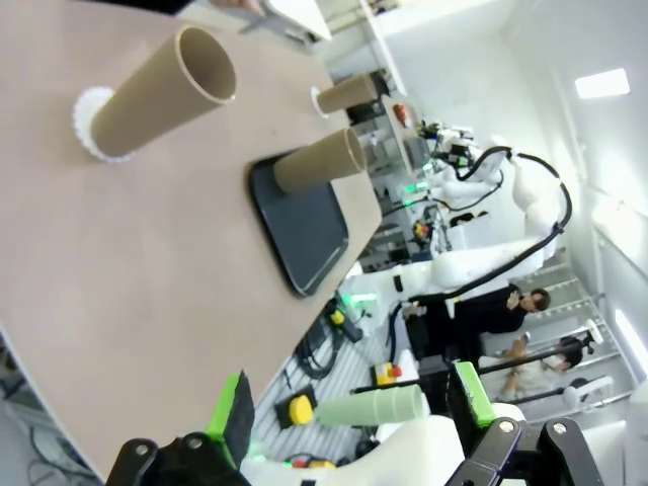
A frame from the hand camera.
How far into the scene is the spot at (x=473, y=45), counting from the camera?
The spot at (x=473, y=45) sits about 159.5 inches away.
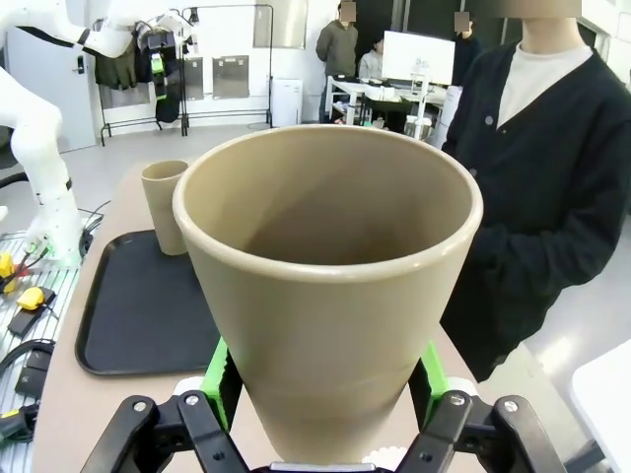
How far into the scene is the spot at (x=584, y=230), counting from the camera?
The spot at (x=584, y=230) sits about 18.6 inches away.
